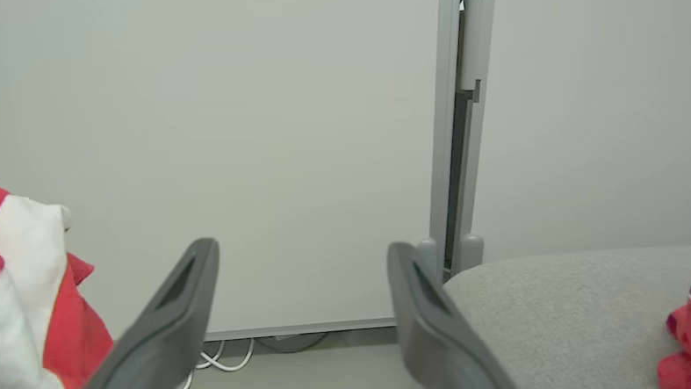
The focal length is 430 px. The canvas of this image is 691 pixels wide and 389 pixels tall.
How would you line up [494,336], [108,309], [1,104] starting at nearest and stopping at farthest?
1. [494,336]
2. [1,104]
3. [108,309]

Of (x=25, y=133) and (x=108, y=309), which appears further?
(x=108, y=309)

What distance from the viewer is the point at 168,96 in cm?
62.7

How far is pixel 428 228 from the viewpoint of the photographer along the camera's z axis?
2.458 feet

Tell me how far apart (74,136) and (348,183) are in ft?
1.418

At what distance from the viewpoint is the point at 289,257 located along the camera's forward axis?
2.420 feet

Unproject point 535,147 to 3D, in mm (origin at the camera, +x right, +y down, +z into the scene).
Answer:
(300, -72, 718)

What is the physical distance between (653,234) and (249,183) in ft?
2.332

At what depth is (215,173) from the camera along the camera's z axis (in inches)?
26.53

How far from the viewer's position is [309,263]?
29.41 inches

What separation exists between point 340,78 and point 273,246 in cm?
29.4

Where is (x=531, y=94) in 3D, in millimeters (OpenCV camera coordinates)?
(279, -150, 686)

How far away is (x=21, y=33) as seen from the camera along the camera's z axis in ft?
1.889

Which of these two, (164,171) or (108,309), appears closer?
(164,171)

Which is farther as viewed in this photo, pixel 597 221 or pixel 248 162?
pixel 597 221

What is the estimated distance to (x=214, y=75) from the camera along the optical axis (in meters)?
0.626

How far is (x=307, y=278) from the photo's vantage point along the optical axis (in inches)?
29.79

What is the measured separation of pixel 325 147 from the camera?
2.234ft

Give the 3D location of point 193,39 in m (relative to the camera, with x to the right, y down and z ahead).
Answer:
(-0.215, -0.219, 0.607)

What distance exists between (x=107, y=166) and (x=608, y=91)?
781 mm

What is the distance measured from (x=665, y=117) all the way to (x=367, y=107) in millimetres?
468

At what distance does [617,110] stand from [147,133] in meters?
0.724

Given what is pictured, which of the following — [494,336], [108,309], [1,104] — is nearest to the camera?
[494,336]
